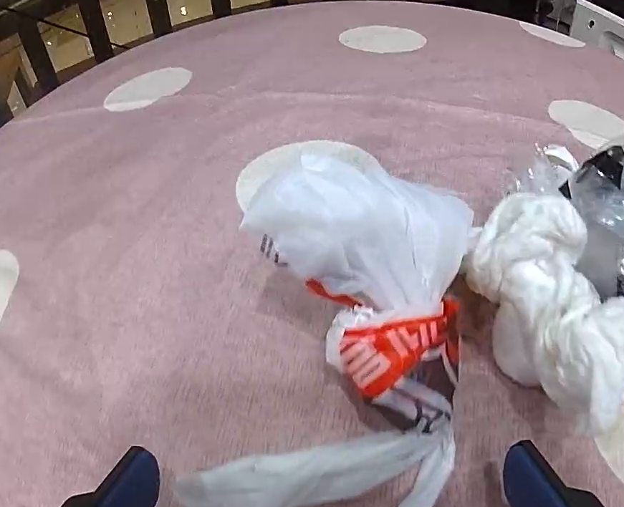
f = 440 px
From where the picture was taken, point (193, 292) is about 168mm away.
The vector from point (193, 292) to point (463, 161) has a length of 146mm.
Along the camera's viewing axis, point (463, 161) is 213mm out.
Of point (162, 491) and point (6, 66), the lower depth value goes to point (162, 491).
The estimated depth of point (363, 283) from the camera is 120mm.
